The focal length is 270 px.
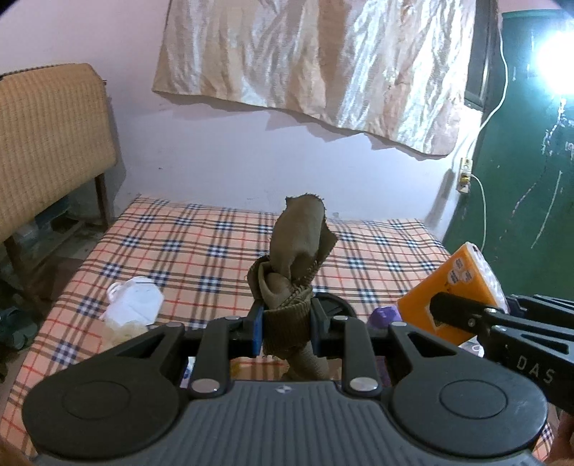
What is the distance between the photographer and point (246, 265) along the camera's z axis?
51.0 cm

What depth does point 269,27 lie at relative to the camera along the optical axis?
741 millimetres

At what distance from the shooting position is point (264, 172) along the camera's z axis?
107.1 cm

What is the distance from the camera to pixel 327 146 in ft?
3.334

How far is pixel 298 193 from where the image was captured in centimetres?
112.6

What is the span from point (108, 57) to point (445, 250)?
4.694 feet

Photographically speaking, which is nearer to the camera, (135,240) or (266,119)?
(135,240)

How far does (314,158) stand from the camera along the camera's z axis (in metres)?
1.045

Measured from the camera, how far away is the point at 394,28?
28.35 inches

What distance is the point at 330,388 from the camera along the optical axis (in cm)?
5.9

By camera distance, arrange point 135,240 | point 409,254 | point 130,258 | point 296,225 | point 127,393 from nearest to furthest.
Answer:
point 127,393, point 296,225, point 130,258, point 135,240, point 409,254

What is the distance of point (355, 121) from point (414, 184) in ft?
1.356

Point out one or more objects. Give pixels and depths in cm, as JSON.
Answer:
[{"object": "olive-green sock", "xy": [296, 258], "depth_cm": 16.2}, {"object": "plaid bed", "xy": [201, 247], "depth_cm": 52.8}, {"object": "white face mask", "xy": [135, 299], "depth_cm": 33.9}]

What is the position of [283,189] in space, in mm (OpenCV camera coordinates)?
(-11, -237, 1111)

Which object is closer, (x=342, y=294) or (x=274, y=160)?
(x=342, y=294)

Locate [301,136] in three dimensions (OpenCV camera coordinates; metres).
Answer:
(0.058, -0.429, 0.993)

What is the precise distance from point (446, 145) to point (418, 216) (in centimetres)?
37.5

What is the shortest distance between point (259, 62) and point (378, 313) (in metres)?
0.921
